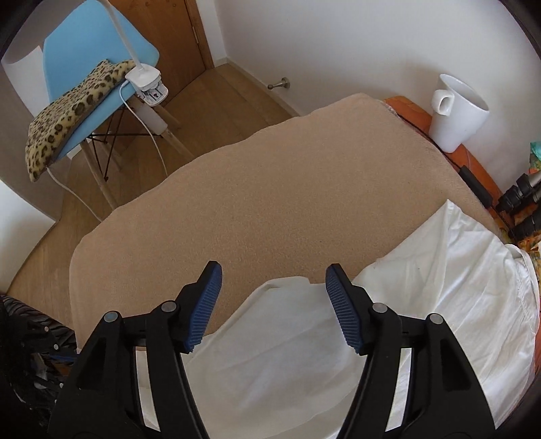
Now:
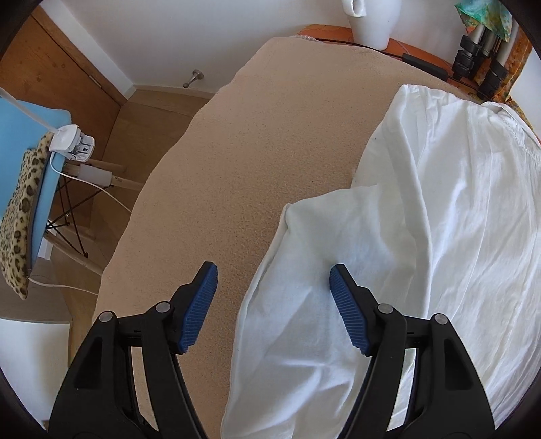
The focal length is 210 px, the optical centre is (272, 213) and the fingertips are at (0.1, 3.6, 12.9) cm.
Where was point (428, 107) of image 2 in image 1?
[452, 228]
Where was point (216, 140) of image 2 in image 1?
[269, 162]
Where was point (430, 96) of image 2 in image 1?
[459, 219]
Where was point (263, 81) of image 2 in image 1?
[333, 131]
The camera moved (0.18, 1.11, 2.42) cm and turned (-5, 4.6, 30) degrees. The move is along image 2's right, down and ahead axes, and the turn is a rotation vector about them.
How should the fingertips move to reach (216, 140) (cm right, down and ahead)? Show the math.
Match in image 1: (269, 162)
Lens distortion: too large to triangulate
Depth by eye ≈ 18.7 cm
Right of the camera ≈ -5.3 cm
Down from the camera ≈ -7.0 cm
From the fingertips = (right, down, depth) − fingertips = (-5.3, -7.0, 18.7) − (0.1, 3.6, 12.9) = (-5.4, -10.6, 5.8) cm
If I closed now, would that point be between the fingertips? no
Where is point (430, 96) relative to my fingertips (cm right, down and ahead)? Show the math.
Match in image 1: (459, 219)
Lens distortion: too large to triangulate
Depth by eye ≈ 13.7 cm
Right of the camera ≈ 15.7 cm
Down from the camera ≈ -11.6 cm
From the fingertips = (right, down, depth) − fingertips = (15.7, -11.6, 13.7) − (0.1, 3.6, 12.9) = (15.6, -15.2, 0.8) cm
If I closed now, would that point be between the fingertips? no
